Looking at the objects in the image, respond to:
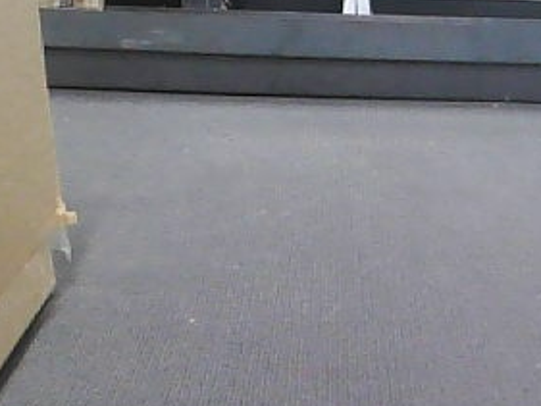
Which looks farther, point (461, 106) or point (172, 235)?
point (461, 106)

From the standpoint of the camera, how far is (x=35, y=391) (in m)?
0.445

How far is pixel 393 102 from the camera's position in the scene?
3.055 feet

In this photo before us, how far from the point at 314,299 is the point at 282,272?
4.1 centimetres

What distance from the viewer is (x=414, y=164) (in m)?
0.759

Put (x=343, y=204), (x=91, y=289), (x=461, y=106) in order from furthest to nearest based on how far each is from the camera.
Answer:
(x=461, y=106)
(x=343, y=204)
(x=91, y=289)

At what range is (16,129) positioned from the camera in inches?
18.22

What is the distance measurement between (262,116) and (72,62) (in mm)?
207

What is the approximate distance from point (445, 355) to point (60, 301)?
0.212 metres

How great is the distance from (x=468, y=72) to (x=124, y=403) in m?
0.618

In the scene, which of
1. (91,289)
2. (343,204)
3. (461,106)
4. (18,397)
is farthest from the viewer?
(461,106)

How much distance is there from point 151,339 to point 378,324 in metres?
0.118

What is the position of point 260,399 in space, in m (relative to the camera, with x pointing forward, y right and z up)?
(0.435, -0.004, -0.090)

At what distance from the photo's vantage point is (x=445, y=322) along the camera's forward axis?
0.504 m

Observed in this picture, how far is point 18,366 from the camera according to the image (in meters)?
0.466

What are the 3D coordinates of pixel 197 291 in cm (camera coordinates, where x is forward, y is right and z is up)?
(54.3, -4.1, -5.0)

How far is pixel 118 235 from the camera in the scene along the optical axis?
62.4 cm

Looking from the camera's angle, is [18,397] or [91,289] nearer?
[18,397]

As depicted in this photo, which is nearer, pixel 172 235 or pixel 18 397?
pixel 18 397

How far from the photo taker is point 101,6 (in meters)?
1.165

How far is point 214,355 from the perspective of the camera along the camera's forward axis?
47.4 centimetres

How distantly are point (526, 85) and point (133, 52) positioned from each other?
1.277 feet

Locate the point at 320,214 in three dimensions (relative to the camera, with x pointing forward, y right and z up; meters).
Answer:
(0.657, 0.034, -0.008)
